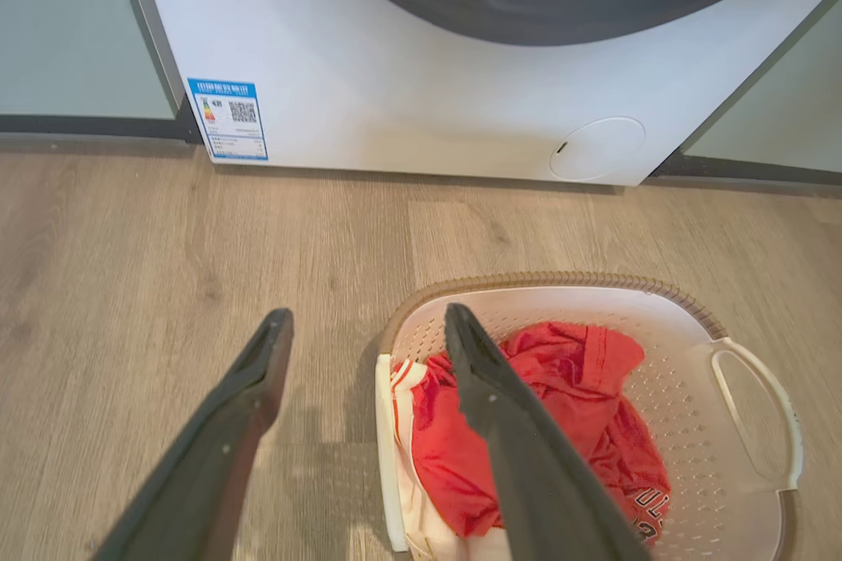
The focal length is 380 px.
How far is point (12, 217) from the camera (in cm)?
45.9
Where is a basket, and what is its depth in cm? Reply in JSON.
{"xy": [553, 277], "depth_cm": 32.1}
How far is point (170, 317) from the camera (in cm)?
42.0
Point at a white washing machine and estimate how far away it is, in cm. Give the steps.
Location: (429, 101)
Edge pixels: (186, 93), (732, 93)
Span in the image = 732 - 186 = 546 px
True span ≈ 59.8 cm
Distance = focal length × true span / span in the image = 380 × 59.8 / 546 = 41.6 cm
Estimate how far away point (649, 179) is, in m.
0.617
